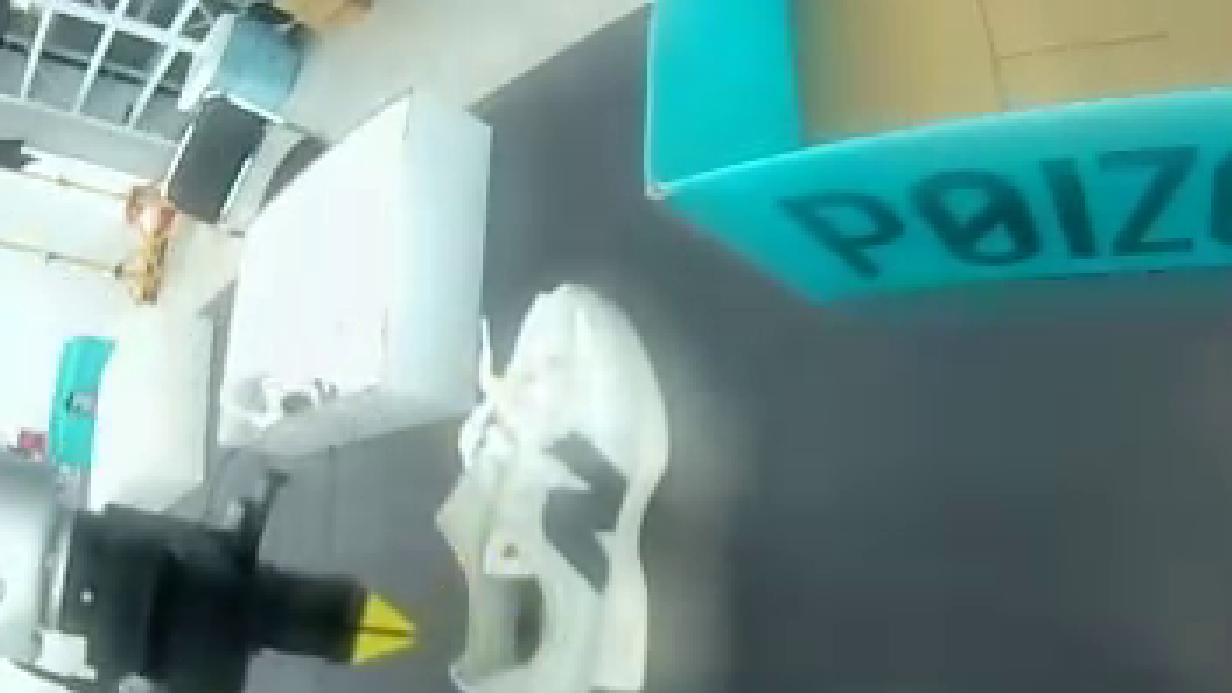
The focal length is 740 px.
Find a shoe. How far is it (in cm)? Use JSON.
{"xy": [565, 439], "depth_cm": 46.4}
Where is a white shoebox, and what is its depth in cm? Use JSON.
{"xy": [355, 316], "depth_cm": 60.4}
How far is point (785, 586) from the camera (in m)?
0.418
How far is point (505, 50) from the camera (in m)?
2.008
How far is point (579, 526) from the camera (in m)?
0.522
